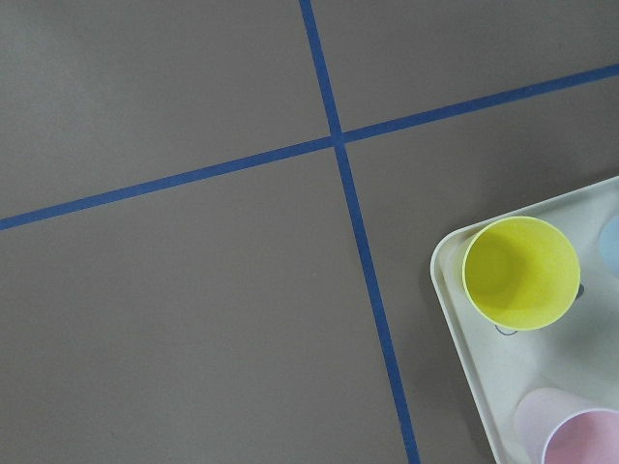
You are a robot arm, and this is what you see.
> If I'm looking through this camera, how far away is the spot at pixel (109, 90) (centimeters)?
42.3 cm
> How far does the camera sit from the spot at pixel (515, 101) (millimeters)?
389 mm
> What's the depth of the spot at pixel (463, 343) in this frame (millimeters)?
385 mm
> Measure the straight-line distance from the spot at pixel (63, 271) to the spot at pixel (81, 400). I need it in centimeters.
12.1 cm
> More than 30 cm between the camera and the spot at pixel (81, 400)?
yes
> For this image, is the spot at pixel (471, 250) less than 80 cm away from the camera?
yes
